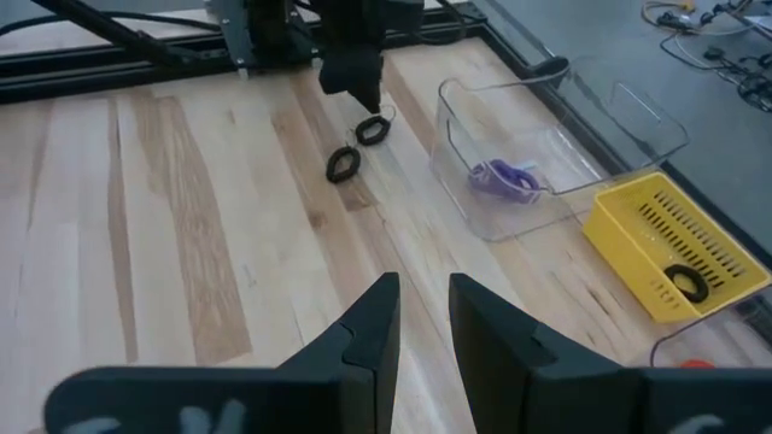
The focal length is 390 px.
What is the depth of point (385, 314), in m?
0.079
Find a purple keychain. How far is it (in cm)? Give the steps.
Pixel: (499, 180)
Edges: (472, 169), (539, 191)
Span in pixels = √((539 - 472)² + (191 - 169)²) = 71 px
Real span ≈ 8.5 cm
Depth = focal length × real span / span in pixels = 390 × 8.5 / 71 = 46.7 cm
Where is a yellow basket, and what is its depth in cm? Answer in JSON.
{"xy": [649, 230], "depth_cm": 47.1}
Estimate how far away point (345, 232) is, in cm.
42.4
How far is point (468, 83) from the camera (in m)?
0.608
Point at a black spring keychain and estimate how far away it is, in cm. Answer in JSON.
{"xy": [335, 175], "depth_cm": 46.3}
